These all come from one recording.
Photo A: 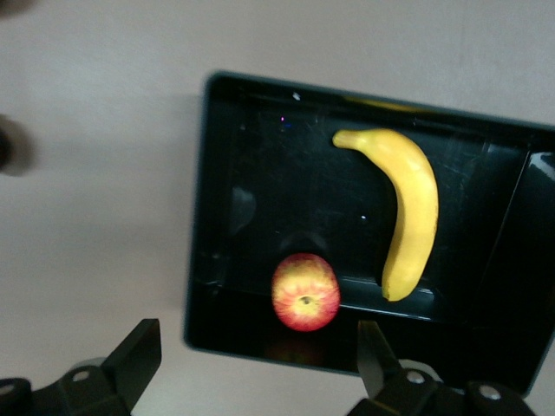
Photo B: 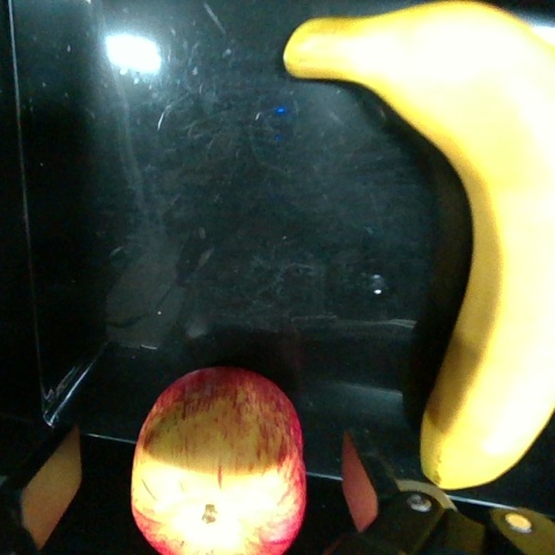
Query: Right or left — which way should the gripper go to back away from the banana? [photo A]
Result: left
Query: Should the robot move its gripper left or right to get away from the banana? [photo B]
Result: left
